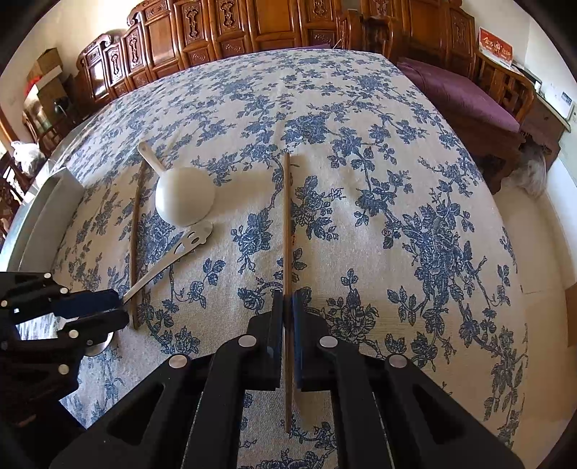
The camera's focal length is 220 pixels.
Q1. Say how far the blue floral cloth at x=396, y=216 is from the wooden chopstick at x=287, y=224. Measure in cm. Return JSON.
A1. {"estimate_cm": 8.1}

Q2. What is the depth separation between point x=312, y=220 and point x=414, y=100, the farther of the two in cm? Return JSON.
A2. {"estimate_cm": 9.0}

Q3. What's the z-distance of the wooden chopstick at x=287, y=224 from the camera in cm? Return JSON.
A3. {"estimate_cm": 15.4}

